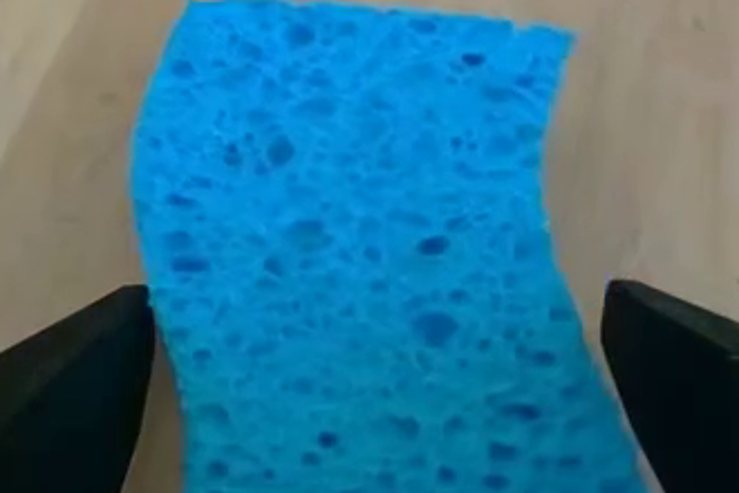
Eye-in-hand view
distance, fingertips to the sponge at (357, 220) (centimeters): 1.5
